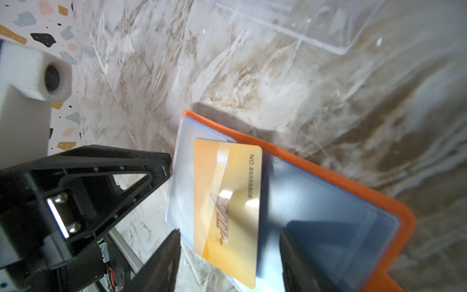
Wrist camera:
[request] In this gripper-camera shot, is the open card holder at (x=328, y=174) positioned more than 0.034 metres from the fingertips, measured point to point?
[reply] Yes
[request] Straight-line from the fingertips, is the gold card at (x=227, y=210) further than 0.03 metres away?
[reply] No
